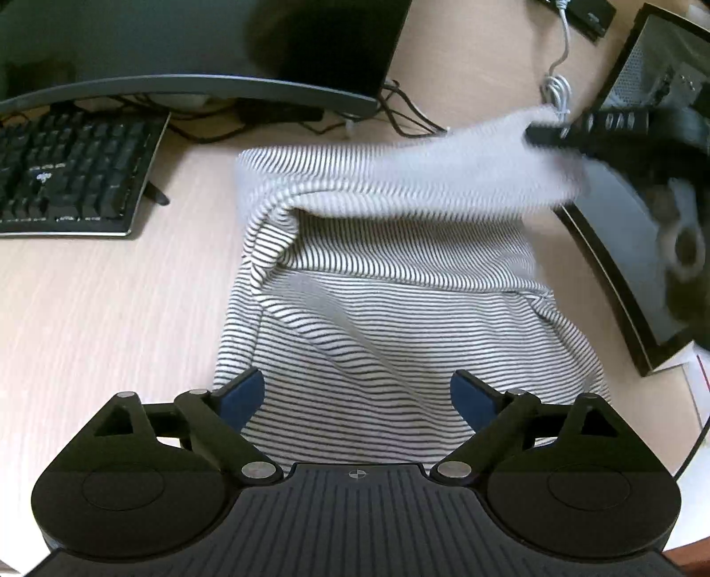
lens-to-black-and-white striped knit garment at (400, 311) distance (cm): 22.8
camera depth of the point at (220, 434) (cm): 7.1
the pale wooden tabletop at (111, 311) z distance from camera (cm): 16.8
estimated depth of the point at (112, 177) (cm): 19.1
